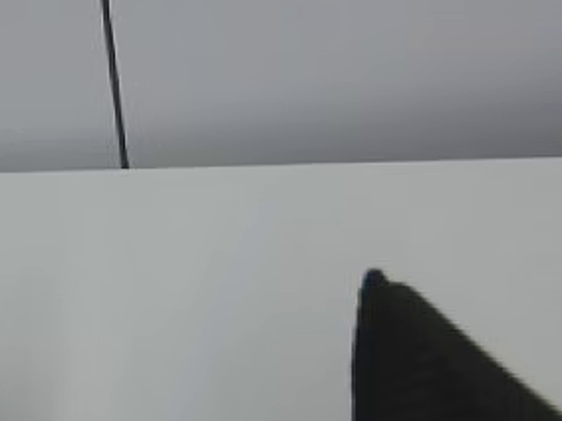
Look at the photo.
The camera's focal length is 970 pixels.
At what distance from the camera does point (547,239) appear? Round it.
By my estimate, point (547,239) is 51 centimeters from the camera.
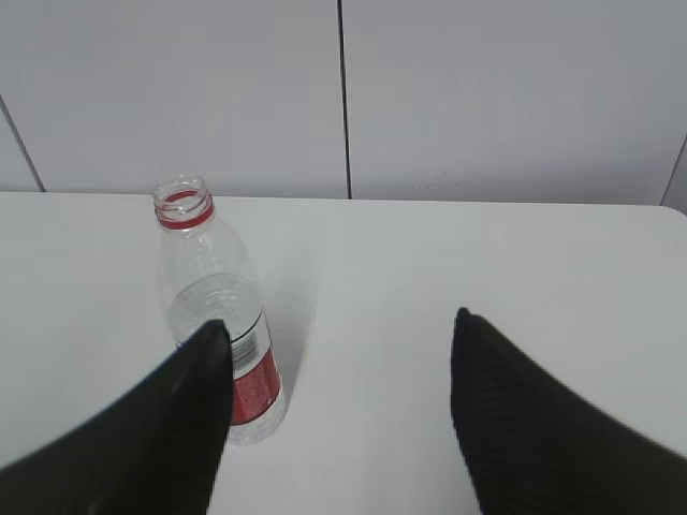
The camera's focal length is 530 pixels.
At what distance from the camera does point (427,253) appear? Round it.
By my estimate, point (427,253) is 56 centimeters from the camera.
